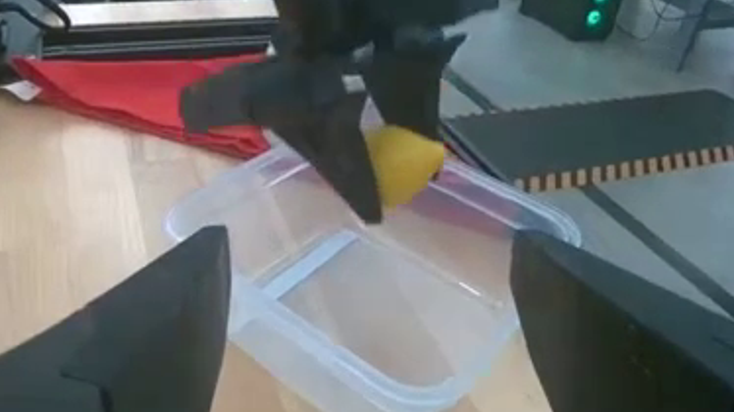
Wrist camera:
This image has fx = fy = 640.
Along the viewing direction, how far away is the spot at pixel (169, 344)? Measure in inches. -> Depth: 3.1 in.
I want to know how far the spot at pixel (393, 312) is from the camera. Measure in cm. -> Its depth is about 38.1 cm.
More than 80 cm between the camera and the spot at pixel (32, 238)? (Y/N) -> N
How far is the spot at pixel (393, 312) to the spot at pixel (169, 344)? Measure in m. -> Looks like 0.309 m.
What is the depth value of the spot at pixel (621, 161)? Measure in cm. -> The spot at pixel (621, 161) sits about 229.0 cm away.
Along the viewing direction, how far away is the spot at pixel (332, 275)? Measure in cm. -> I'd say 39.8 cm.
